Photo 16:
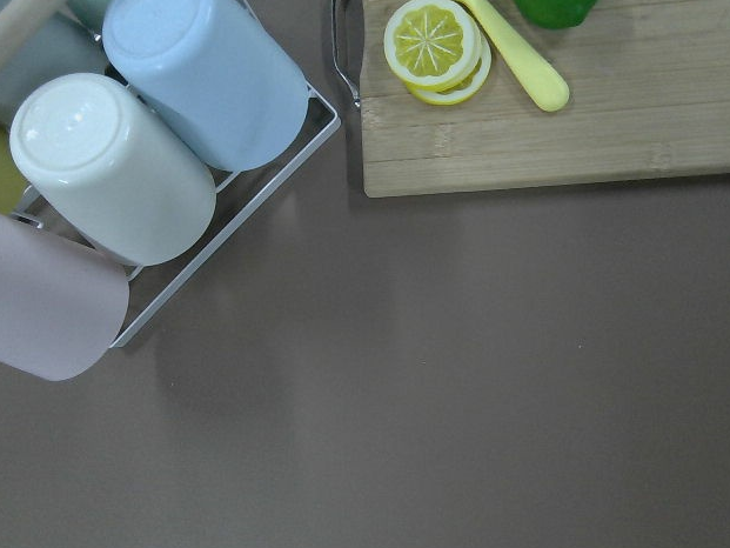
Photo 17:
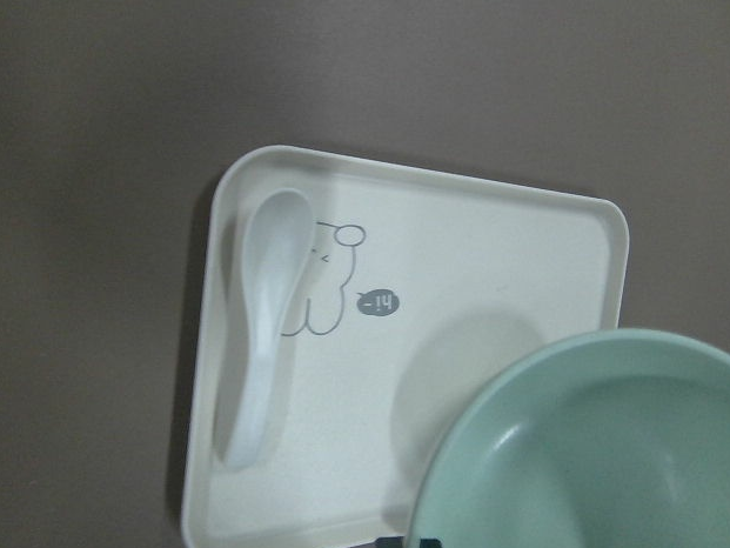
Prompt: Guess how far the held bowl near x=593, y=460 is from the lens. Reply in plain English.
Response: The image puts the held bowl near x=593, y=460 at a depth of 19.3 cm.

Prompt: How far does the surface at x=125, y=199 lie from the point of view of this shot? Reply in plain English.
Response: The z-distance from the camera to the surface at x=125, y=199 is 25.1 cm.

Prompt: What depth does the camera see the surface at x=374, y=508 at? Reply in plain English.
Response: Relative to the camera, the surface at x=374, y=508 sits at a depth of 33.7 cm.

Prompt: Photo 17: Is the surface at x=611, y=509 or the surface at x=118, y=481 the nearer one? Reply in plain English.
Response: Out of the surface at x=611, y=509 and the surface at x=118, y=481, closest to the camera is the surface at x=611, y=509.

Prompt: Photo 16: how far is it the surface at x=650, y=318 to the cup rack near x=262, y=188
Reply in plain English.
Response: Measured point to point, the surface at x=650, y=318 and the cup rack near x=262, y=188 are 27.0 cm apart.

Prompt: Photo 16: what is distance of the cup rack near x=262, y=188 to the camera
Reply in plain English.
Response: The depth of the cup rack near x=262, y=188 is 38.2 cm.

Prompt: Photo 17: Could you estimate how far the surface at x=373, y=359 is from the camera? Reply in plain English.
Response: The distance from the camera to the surface at x=373, y=359 is 32.4 cm.

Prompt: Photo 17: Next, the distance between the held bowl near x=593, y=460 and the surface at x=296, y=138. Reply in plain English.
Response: Taking depth into account, the held bowl near x=593, y=460 and the surface at x=296, y=138 are 20.3 cm apart.

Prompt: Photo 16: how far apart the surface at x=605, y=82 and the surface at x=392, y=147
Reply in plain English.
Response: The direct distance between the surface at x=605, y=82 and the surface at x=392, y=147 works out to 14.4 cm.

